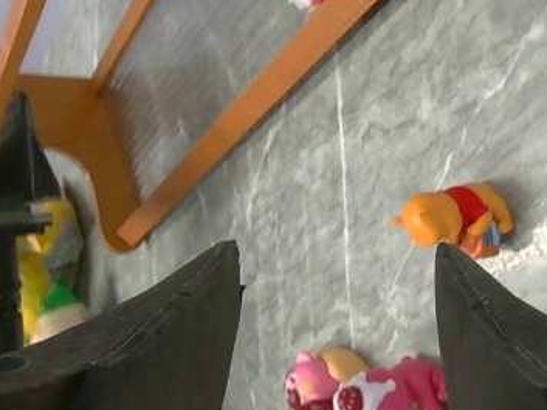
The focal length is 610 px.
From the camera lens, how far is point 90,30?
72.0 cm

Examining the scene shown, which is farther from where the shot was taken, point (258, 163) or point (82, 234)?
point (82, 234)

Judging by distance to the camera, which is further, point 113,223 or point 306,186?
point 113,223

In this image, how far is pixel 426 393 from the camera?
0.293 metres

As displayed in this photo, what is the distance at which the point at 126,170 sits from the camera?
0.612 metres

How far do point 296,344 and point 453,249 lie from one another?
298mm

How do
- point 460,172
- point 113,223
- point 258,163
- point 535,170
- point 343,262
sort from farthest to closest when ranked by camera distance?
point 113,223, point 258,163, point 343,262, point 460,172, point 535,170

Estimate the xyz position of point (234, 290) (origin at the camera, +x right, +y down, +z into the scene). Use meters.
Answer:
(-0.009, 0.020, 0.145)

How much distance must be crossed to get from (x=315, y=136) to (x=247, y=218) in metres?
0.103

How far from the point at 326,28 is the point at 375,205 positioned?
0.338 ft

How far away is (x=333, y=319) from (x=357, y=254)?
49 millimetres

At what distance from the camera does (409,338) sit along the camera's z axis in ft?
1.078

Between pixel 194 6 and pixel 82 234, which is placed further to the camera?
pixel 82 234

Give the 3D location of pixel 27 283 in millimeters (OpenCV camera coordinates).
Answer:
(-273, 88, 726)

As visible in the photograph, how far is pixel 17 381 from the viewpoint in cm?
7.1

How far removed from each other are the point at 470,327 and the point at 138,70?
0.556 metres

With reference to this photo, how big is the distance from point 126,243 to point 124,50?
0.636 feet

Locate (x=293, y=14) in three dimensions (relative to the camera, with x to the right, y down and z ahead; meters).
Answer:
(0.014, -0.124, 0.394)

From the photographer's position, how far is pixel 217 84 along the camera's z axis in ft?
1.586

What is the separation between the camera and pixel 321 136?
380mm

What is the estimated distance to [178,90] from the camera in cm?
53.9

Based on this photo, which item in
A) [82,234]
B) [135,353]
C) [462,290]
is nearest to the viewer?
[135,353]

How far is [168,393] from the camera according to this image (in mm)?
99
